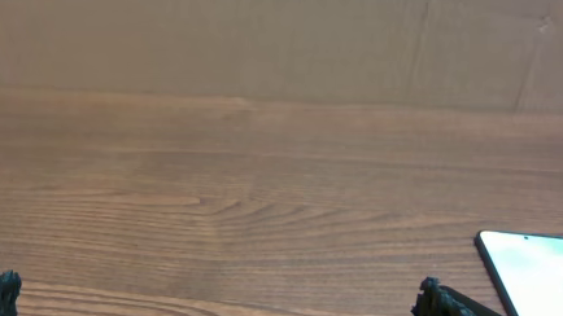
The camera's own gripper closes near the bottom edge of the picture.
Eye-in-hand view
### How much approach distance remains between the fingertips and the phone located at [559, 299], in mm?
144 mm

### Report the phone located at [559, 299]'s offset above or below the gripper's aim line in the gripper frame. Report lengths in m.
down: 0.144 m

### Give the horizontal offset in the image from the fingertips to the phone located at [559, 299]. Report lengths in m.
right: 0.233 m

